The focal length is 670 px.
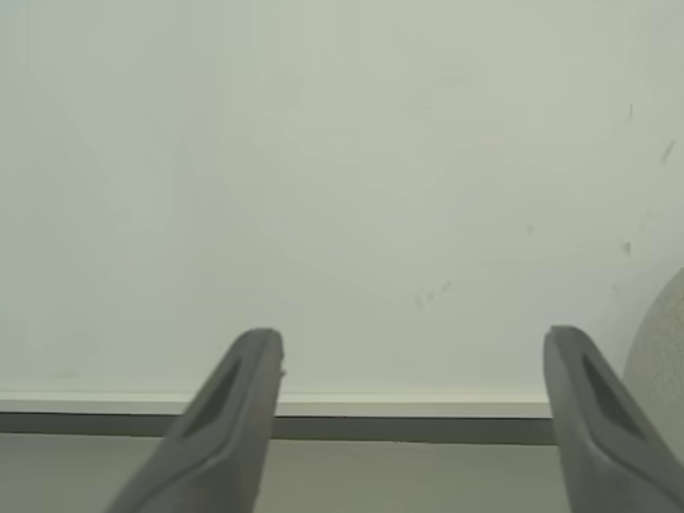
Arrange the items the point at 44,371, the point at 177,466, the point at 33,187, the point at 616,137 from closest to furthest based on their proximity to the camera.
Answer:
the point at 177,466, the point at 616,137, the point at 33,187, the point at 44,371

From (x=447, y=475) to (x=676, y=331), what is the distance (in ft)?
1.28

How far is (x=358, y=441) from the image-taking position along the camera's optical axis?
80.2 centimetres

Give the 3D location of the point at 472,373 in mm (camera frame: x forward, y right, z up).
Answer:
(710, 144, -130)

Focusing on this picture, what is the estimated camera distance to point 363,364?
0.74 metres

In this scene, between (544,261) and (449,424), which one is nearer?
(544,261)

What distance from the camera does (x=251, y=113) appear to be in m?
0.65

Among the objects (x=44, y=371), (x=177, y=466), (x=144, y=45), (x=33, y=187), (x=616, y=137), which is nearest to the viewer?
(x=177, y=466)

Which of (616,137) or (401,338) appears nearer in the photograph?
(616,137)

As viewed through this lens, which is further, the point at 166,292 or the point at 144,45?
the point at 166,292

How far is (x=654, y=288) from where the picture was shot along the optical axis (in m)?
0.61

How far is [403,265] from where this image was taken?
26.64 inches

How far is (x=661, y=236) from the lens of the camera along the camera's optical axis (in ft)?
1.92

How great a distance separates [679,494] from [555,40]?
53.8 centimetres

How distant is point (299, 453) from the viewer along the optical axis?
2.654 feet

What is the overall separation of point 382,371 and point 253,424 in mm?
660

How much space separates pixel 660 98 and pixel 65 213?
0.61 meters

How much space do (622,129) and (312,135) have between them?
0.926 feet

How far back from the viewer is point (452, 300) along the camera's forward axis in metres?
0.68

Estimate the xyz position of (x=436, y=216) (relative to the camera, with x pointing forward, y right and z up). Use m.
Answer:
(0.643, 0.092, 0.039)

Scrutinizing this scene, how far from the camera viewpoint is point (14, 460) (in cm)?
90.6

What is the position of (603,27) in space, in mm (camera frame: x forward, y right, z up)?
(532, 212, 187)

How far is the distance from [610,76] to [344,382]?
0.43m
